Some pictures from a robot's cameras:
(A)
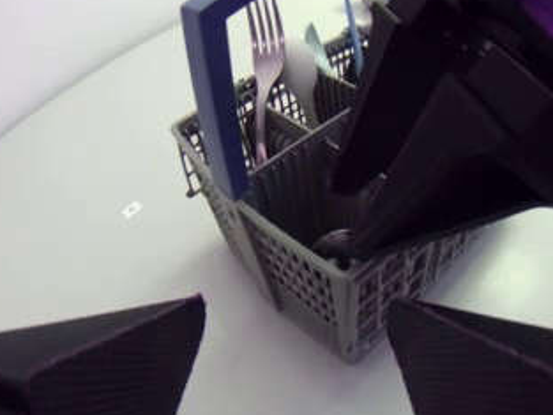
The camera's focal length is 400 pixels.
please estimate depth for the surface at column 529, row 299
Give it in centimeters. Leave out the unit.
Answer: 23.7
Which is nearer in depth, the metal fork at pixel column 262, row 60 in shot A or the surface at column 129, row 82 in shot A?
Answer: metal fork at pixel column 262, row 60 in shot A
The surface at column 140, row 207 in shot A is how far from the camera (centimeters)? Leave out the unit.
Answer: 36.7
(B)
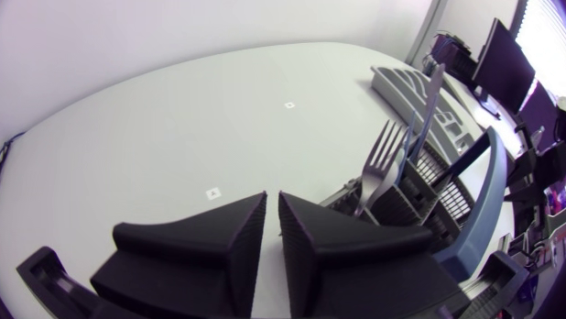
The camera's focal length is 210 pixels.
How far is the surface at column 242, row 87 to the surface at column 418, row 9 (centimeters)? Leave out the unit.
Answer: 127.8
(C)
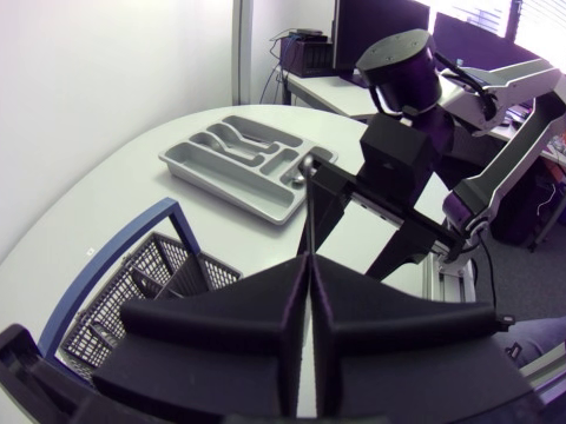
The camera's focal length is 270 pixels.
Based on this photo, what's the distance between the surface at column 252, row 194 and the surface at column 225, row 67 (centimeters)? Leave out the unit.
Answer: 90.3
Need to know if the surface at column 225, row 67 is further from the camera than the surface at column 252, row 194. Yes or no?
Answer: Yes.
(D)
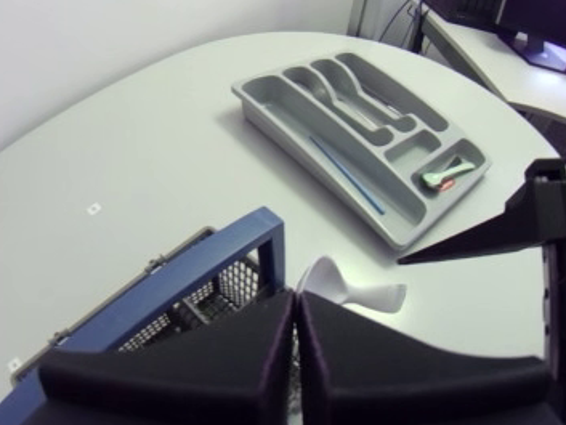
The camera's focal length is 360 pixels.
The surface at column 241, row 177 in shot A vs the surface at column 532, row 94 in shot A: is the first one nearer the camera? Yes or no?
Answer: No.
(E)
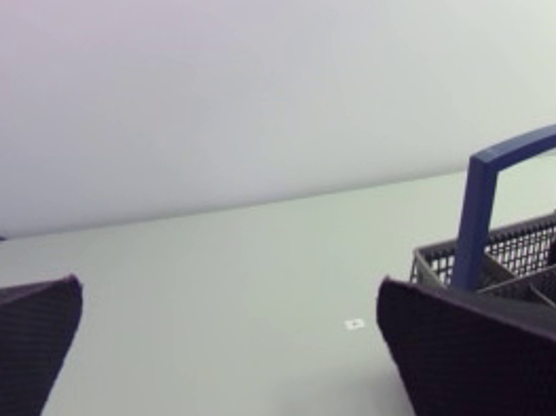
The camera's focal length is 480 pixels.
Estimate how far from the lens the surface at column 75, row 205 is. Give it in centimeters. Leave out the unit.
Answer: 75.8
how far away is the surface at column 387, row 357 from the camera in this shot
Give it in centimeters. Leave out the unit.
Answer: 41.2
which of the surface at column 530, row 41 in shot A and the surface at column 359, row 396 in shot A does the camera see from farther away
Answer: surface at column 359, row 396 in shot A
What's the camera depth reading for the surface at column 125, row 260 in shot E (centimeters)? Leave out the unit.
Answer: 63.8
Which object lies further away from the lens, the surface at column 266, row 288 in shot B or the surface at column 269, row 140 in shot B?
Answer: surface at column 269, row 140 in shot B
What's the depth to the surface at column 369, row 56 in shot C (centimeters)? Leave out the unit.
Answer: 18.4
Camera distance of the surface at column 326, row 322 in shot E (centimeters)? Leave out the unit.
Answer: 47.6
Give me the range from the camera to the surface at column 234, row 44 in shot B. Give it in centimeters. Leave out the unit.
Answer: 51.1
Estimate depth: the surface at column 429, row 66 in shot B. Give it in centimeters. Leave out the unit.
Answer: 107.5
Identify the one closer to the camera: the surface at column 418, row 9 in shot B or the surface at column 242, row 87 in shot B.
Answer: surface at column 242, row 87 in shot B
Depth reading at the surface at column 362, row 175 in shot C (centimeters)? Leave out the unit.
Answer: 20.7
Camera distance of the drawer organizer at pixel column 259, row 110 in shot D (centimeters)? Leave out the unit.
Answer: 51.4
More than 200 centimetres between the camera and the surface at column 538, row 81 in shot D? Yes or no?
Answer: No.
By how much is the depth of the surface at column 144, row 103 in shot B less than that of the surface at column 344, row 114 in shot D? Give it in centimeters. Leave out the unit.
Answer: 24.5
